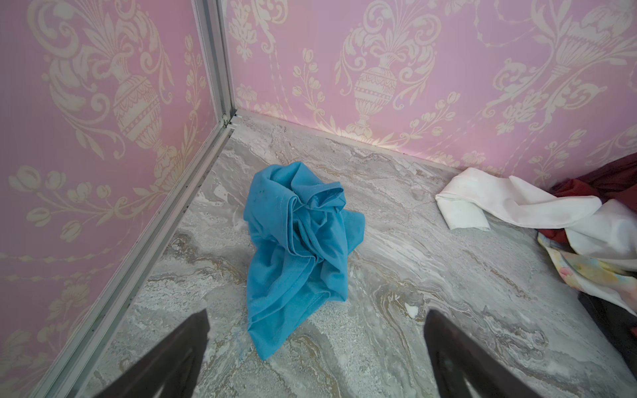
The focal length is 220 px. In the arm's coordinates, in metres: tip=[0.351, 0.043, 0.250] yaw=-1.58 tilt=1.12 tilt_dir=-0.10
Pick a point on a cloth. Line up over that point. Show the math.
Cloth: pixel (306, 234)
Going straight down, the gripper lands at: (279, 358)
Offset right in the image ≈ 0.021 m
Offset up in the image ≈ 0.126 m
Image right, in the arm's axes = (cos(yaw), sin(yaw)) = (cos(-1.58), sin(-1.58)) = (-0.009, -1.000)
Image up, in the arm's axes = (-sin(yaw), cos(yaw)) = (1.000, -0.009)
Move = offset right × image right + offset up × image up = 0.021 × (-0.009, -1.000) + 0.126 × (1.000, -0.009) = (0.126, -0.022) m
Goal = tip + move = (0.351, 0.043) + (0.126, -0.022) = (0.477, 0.021) m
Distance to move = √(0.126² + (-0.022)²) = 0.128 m
Lined up already (within 0.02 m)? 0.128 ≥ 0.02, so no
